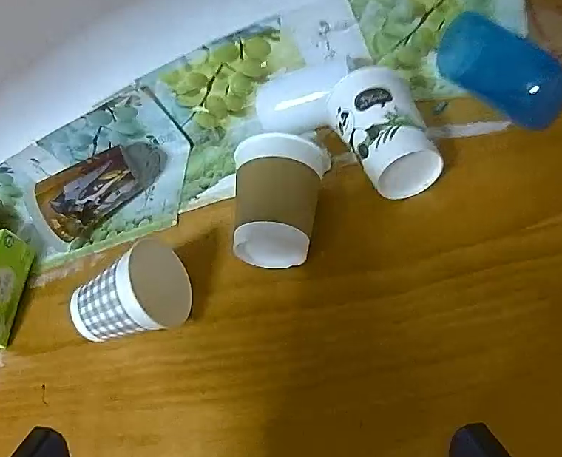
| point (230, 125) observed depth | 18 inches |
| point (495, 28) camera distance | 12 inches |
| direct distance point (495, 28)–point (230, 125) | 11 inches |
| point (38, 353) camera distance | 16 inches |
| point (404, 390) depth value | 10 inches |
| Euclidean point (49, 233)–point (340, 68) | 15 inches |
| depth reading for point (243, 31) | 15 inches |
